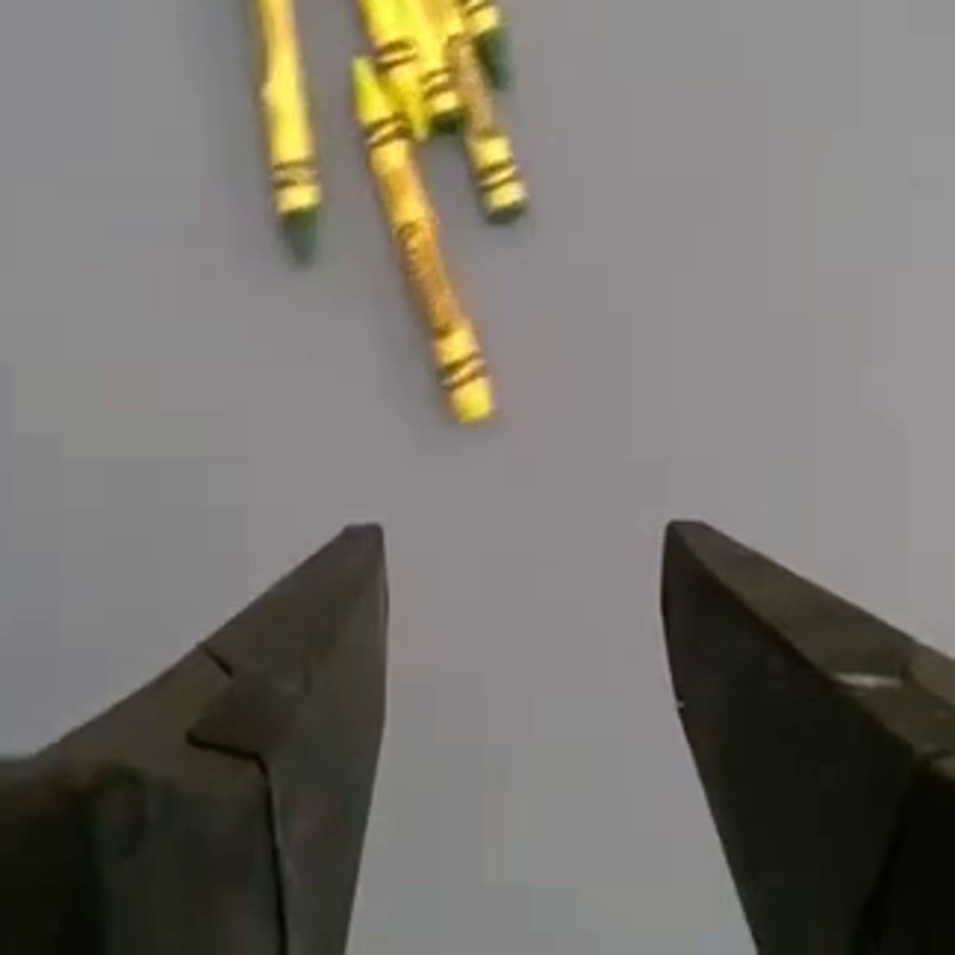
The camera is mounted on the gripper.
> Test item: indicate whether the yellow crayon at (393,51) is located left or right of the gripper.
The yellow crayon at (393,51)? left.
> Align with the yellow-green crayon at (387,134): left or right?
It's left for the yellow-green crayon at (387,134).
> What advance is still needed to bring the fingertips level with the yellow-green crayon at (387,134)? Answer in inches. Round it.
6 inches more.
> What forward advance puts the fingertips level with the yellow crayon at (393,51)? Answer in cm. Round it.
About 16 centimeters.
